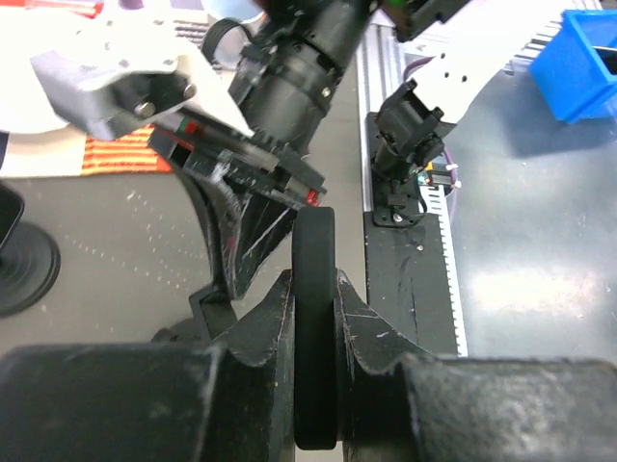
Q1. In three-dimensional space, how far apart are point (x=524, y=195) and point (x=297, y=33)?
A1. 535 mm

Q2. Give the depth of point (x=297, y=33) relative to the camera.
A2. 197 mm

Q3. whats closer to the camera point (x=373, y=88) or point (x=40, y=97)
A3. Point (x=40, y=97)

